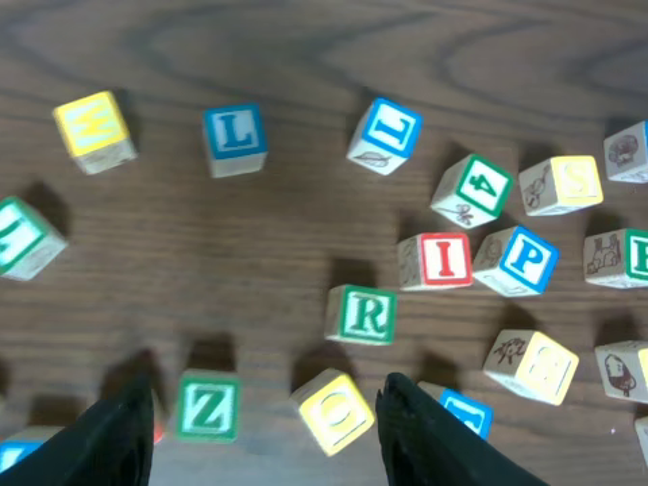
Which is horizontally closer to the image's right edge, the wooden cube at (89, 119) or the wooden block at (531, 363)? The wooden block
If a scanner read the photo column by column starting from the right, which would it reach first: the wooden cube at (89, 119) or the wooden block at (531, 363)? The wooden block
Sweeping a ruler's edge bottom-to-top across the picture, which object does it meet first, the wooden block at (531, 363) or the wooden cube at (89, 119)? The wooden block
